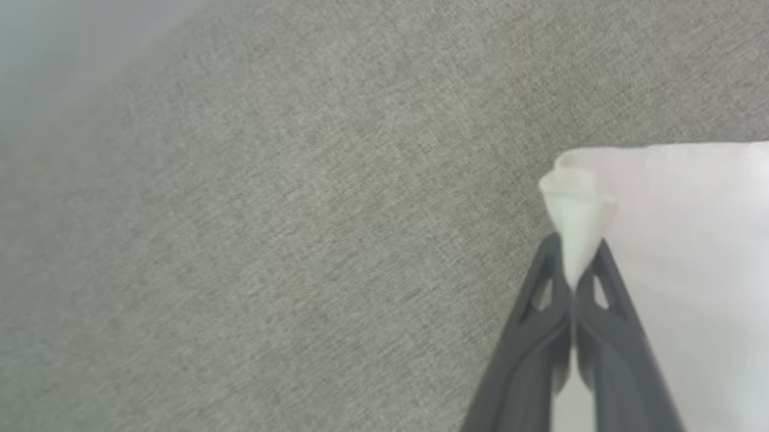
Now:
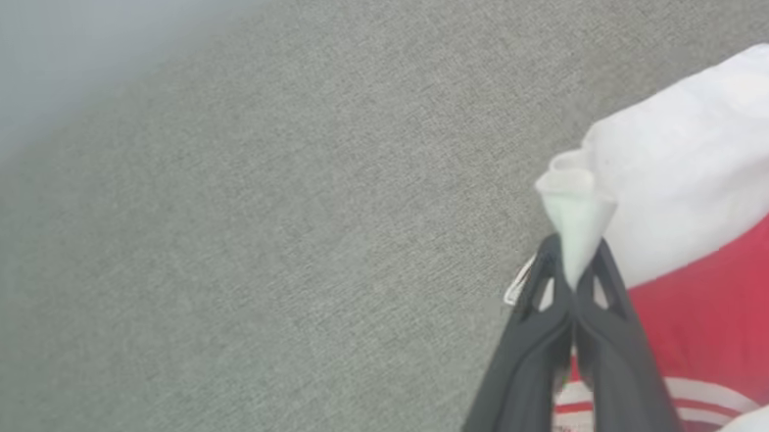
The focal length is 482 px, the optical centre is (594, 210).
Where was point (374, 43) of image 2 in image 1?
[308, 191]
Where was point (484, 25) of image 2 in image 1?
[490, 165]
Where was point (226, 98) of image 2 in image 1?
[87, 278]
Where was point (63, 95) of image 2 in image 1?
out of view
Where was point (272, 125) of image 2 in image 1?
[164, 340]
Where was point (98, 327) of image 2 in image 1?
out of view
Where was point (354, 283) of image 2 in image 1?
out of view
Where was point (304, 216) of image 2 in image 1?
out of view
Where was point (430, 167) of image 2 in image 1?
out of view
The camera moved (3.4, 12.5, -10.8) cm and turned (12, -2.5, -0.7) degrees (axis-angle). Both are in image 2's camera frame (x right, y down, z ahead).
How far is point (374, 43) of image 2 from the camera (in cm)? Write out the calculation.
In image 1: (308, 191)
Lens distortion: small
Corrected for the turn = (308, 191) rotated by (-12, 2.5, 0.7) degrees = (332, 289)
Shift in y = 289 - 43 = 246 px
Pixels from centre = 289 - 210 = 79 px
Depth = (focal length * move down - pixels from centre * move ahead) / shift = (482 * 12.5 - 79 * (-10.8)) / 246 = (6025 - (-853.2)) / 246 = 6878.2 / 246 = 28.0 cm
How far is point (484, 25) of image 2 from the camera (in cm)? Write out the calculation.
In image 1: (490, 165)
Lens distortion: small
Corrected for the turn = (490, 165) rotated by (-12, 2.5, 0.7) degrees = (512, 265)
Shift in y = 265 - 25 = 240 px
Pixels from centre = 265 - 210 = 55 px
Depth = (focal length * move down - pixels from centre * move ahead) / shift = (482 * 12.5 - 55 * (-10.8)) / 240 = (6025 - (-594)) / 240 = 6619 / 240 = 27.6 cm
